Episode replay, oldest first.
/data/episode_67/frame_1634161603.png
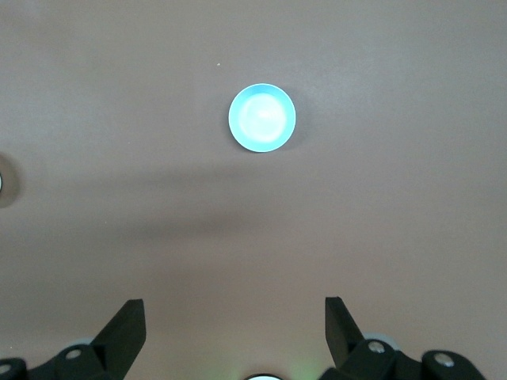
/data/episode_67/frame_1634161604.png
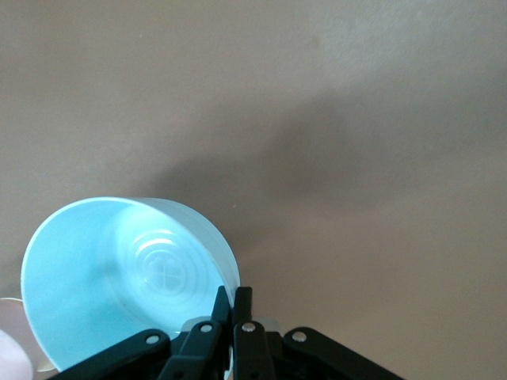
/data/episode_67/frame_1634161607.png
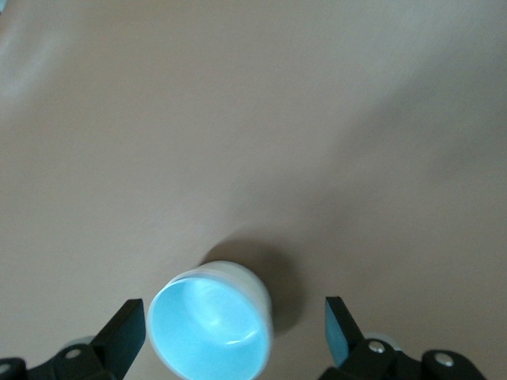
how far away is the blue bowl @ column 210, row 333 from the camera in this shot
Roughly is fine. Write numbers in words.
Thirty-one centimetres.
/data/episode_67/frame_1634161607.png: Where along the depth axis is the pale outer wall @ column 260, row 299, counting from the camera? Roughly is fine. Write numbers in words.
Twenty-eight centimetres.
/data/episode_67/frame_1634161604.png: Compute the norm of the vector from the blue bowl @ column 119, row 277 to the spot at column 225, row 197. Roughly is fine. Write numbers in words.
Fifteen centimetres.
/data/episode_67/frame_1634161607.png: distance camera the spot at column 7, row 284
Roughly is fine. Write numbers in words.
Forty-three centimetres.
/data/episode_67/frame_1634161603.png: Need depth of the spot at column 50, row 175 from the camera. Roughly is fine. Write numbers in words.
Sixty-two centimetres.
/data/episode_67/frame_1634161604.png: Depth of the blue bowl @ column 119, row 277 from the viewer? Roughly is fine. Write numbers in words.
Twenty centimetres.
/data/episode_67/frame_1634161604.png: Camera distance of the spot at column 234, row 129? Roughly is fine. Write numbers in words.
Thirty centimetres.
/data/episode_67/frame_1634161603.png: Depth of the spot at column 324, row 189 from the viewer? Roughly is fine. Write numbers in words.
Sixty-one centimetres.
